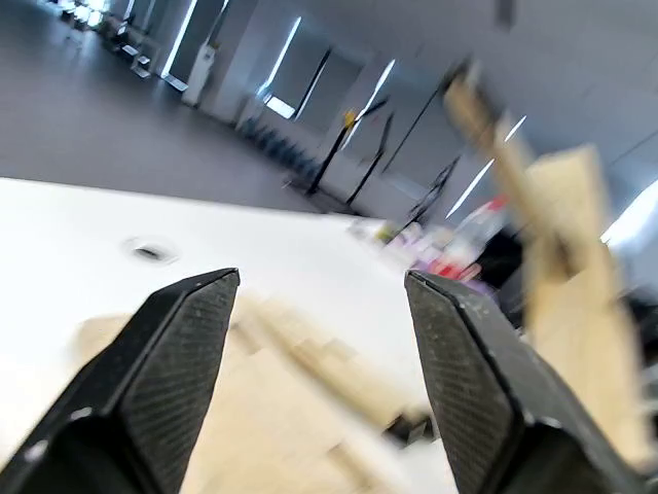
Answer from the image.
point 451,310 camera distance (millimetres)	69
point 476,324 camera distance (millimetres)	63
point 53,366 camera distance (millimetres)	208
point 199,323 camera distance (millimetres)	74
